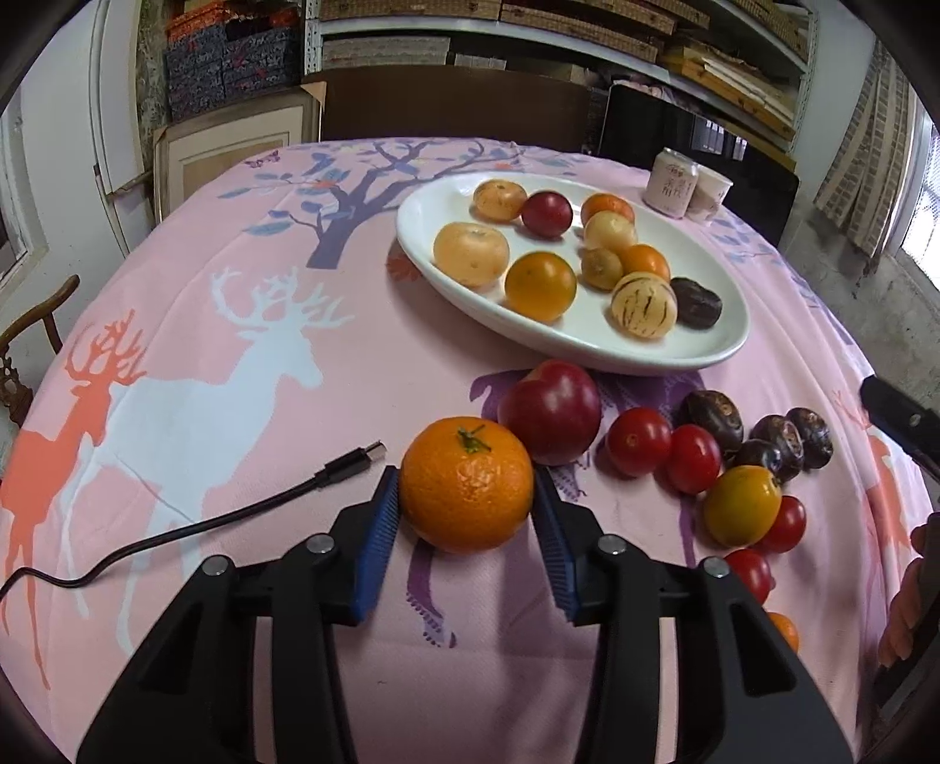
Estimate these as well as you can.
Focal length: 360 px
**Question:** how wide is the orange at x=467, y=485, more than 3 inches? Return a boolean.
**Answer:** False

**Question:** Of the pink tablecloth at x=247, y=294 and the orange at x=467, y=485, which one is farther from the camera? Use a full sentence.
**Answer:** Out of the orange at x=467, y=485 and the pink tablecloth at x=247, y=294, the one further from the camera is the pink tablecloth.

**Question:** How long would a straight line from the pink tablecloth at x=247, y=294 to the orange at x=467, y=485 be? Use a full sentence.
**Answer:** The real-world distance between the pink tablecloth at x=247, y=294 and the orange at x=467, y=485 is approximately 7.4 inches.

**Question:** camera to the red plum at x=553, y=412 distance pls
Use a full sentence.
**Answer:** The distance from the camera to the red plum at x=553, y=412 is 4.8 inches.

